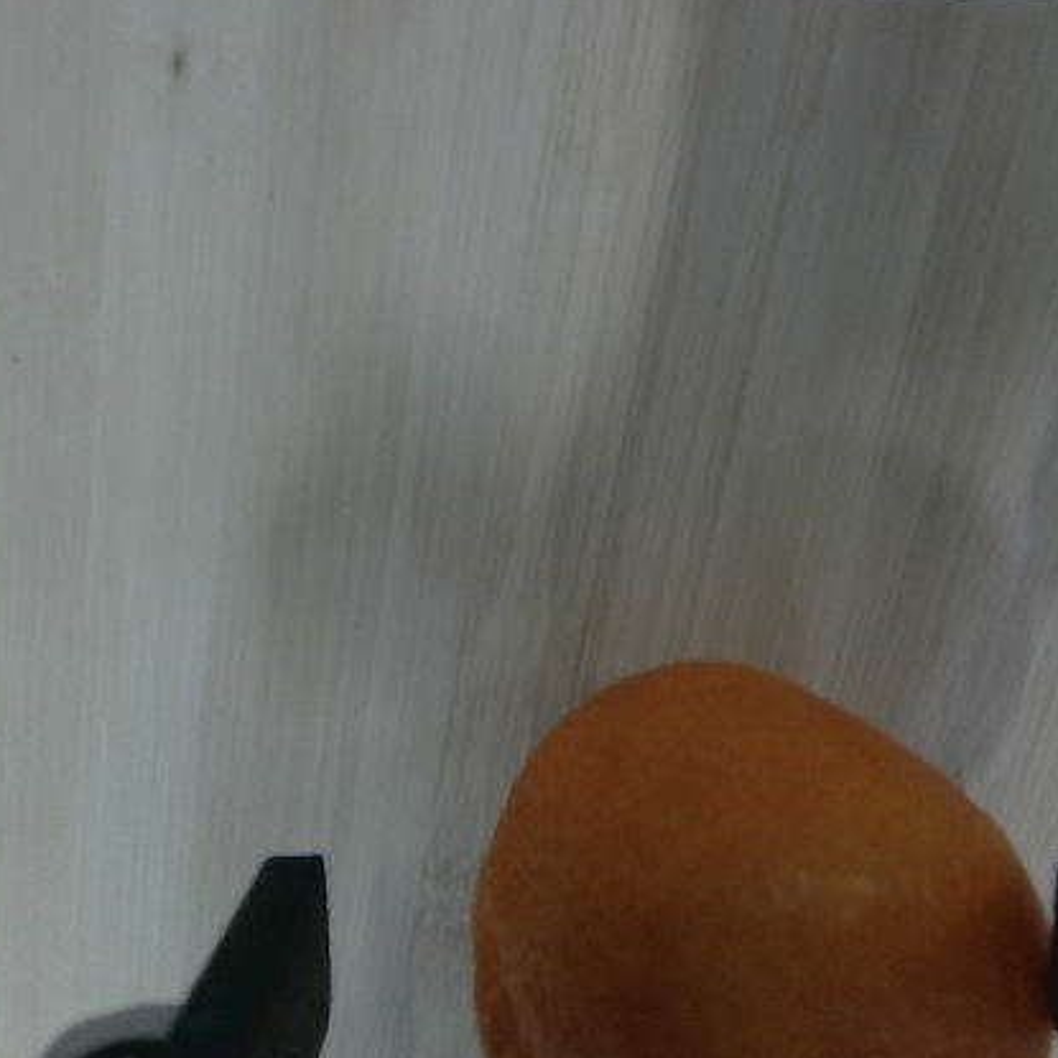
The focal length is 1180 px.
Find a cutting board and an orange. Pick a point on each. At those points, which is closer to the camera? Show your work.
Cutting board: at (421, 304), depth ~ 17.1 cm
Orange: at (735, 878), depth ~ 14.0 cm
Compare the depths: 14.0 < 17.1
Closer: orange
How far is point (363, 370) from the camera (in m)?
0.174
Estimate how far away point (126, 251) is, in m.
0.166
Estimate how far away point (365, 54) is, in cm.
16.1
